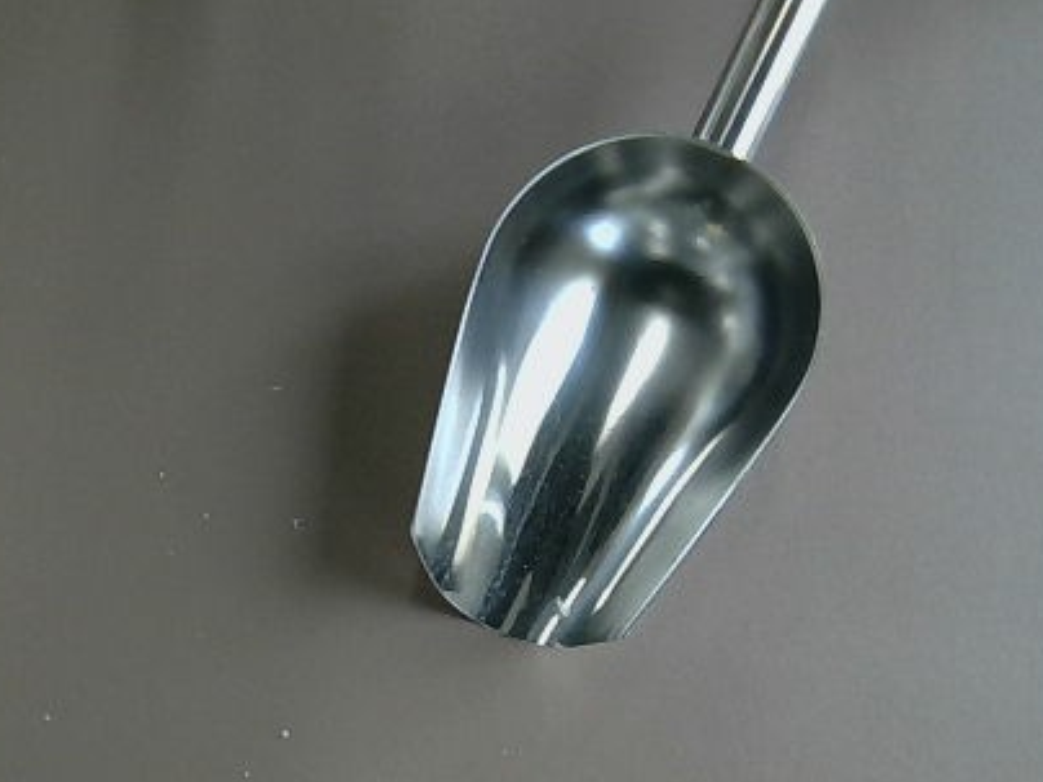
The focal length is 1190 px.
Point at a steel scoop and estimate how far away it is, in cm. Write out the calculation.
Position in the image: (633, 349)
Edges: (492, 236), (816, 321)
Apparent size = sqrt((816 - 492)**2 + (321 - 236)**2) = 335 px
Physical size ~ 9.4 cm
Depth = focal length * physical size / apparent size = 1190 * 9.4 / 335 = 33.4 cm
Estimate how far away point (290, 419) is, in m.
0.369
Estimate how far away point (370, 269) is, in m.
0.376
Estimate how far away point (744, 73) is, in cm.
33.6
